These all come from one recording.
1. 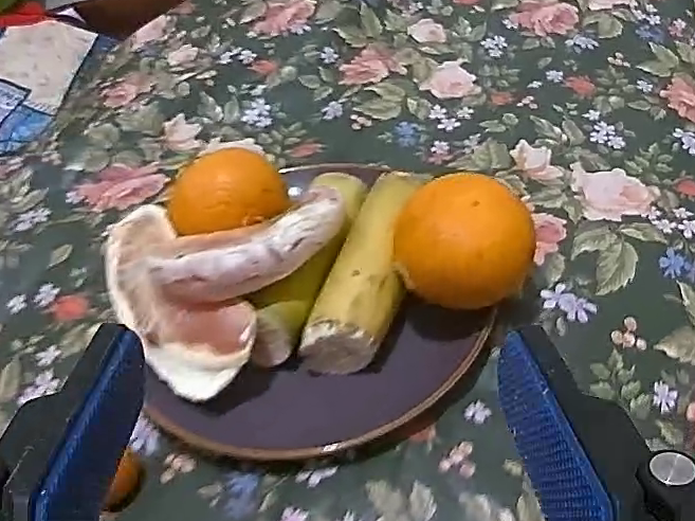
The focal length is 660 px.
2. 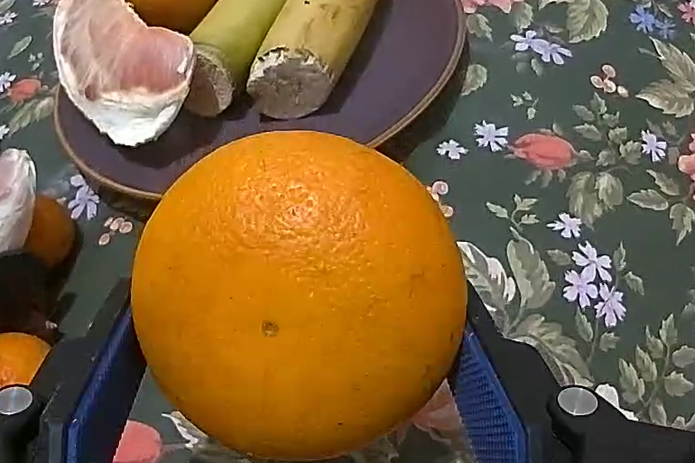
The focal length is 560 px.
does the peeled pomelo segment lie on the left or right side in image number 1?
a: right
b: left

b

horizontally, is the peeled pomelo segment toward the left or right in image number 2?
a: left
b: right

a

